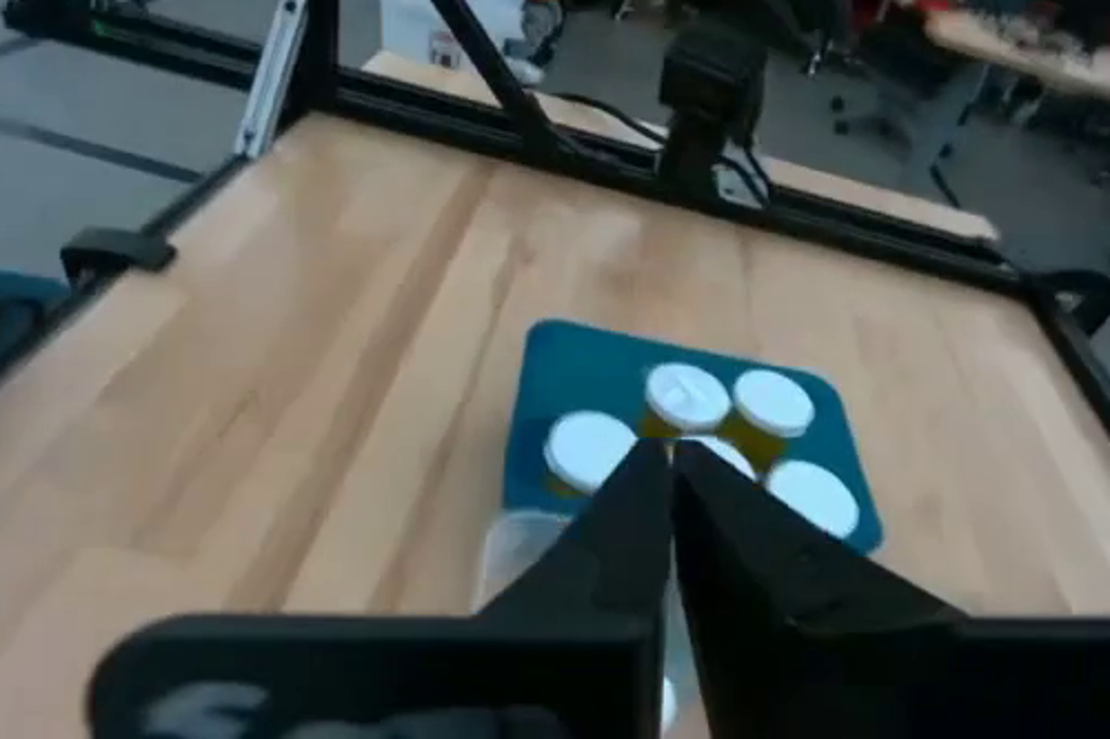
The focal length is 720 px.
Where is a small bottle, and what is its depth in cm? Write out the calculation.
Pixel: (773, 416)
Endpoints: (733, 386), (790, 439)
Apparent span = √((790 − 733)² + (439 − 386)²) = 78 px
Real span ≈ 4.1 cm
Distance = focal length × real span / apparent span = 720 × 4.1 / 78 = 37.8 cm
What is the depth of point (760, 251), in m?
0.665
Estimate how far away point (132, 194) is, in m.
1.851
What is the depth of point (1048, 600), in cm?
42.1
